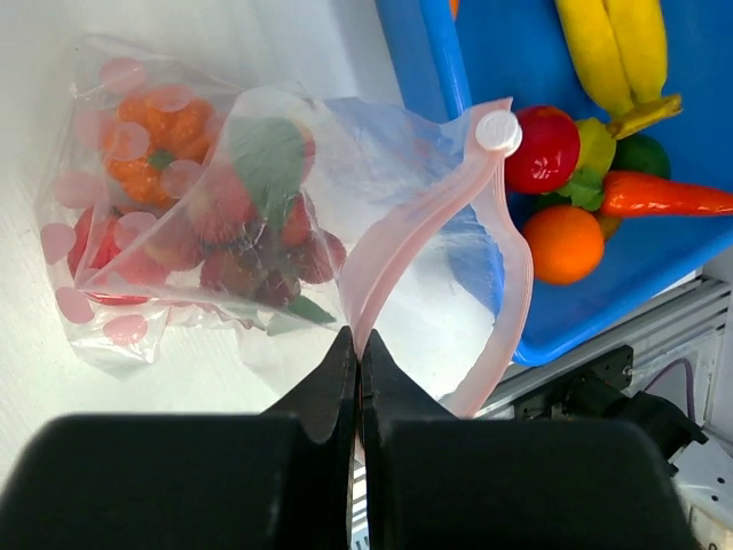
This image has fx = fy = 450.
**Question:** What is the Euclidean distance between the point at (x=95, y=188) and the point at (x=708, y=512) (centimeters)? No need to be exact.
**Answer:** 58 cm

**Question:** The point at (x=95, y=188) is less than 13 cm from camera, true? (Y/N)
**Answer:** N

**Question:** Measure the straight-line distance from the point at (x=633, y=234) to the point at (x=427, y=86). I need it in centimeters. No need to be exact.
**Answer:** 28 cm

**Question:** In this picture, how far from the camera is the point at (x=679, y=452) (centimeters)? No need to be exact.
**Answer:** 45 cm

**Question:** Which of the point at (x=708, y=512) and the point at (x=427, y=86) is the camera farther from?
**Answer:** the point at (x=708, y=512)

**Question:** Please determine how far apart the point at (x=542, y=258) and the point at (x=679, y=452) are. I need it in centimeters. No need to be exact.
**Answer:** 25 cm

